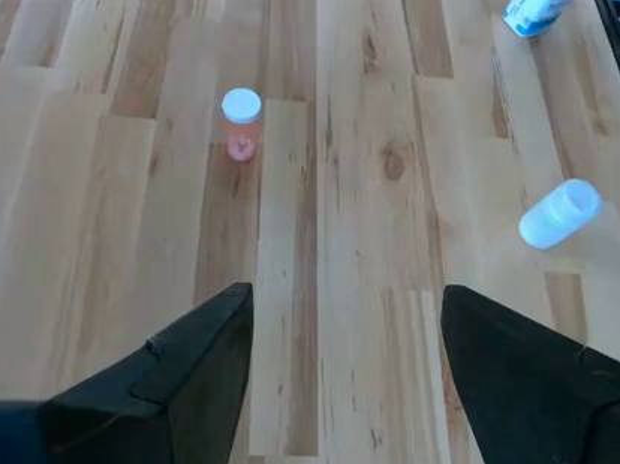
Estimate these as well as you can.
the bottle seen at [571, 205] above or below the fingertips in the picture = above
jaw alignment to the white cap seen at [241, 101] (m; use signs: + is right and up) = -0.061, 0.021
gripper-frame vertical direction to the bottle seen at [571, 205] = down
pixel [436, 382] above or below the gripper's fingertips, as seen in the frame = below
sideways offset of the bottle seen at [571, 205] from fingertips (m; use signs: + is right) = 0.173
